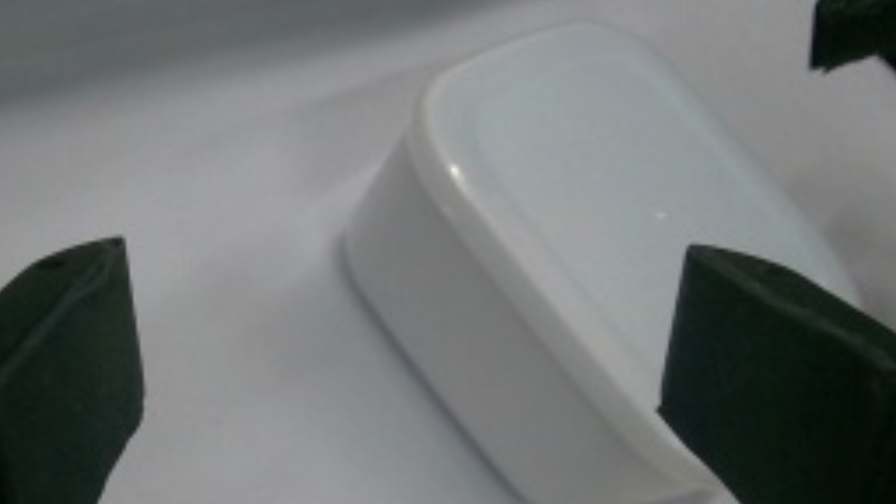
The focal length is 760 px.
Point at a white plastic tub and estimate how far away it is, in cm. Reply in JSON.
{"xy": [568, 169], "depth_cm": 19.2}
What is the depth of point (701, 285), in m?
0.096
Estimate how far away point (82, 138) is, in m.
0.213
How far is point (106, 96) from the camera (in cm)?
22.4
